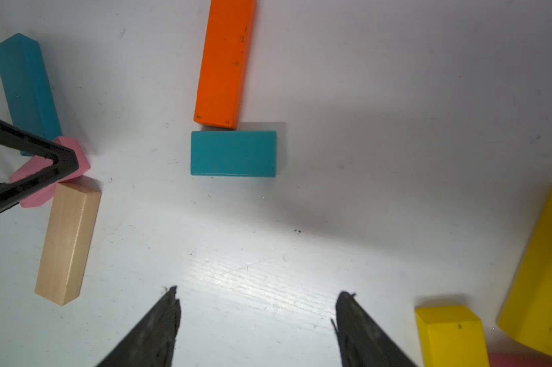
* **the orange block at (234, 1)/the long yellow block at (450, 328) closer to jaws:** The long yellow block.
